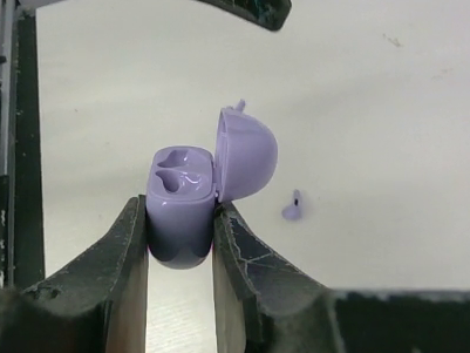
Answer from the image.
Quick question, how long is the lid? Answer in centimetres.
Answer: About 2.5cm.
the lid, width
Answer in centimetres.
Answer: About 1.8cm.
What's the camera depth reading for the lilac charging case? Answer in centimetres.
Answer: About 13.6cm.
